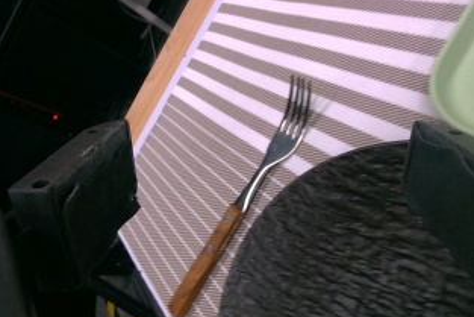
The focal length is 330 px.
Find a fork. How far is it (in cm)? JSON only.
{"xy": [290, 132], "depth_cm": 24.5}
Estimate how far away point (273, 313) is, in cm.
19.2
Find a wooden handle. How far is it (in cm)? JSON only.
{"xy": [194, 281], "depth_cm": 24.7}
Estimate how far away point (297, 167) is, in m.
0.232
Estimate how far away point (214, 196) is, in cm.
27.6
